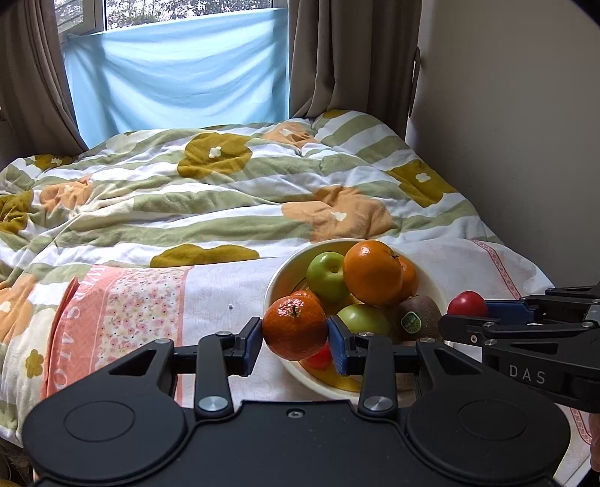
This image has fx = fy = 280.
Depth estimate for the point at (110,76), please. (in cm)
~93.8 centimeters.
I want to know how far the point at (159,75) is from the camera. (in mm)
~1029 millimeters.
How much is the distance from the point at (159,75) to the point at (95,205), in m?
~0.805 meters.
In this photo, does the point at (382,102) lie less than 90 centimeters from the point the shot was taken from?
No.
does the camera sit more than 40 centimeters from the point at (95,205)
Yes.
